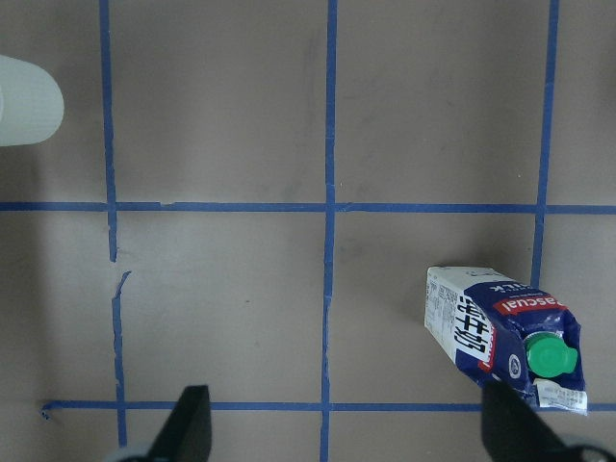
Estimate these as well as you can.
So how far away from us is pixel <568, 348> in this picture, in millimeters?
roughly 323 mm
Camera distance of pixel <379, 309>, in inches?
roughly 20.3 in
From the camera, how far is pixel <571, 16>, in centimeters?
roughly 47.1 cm
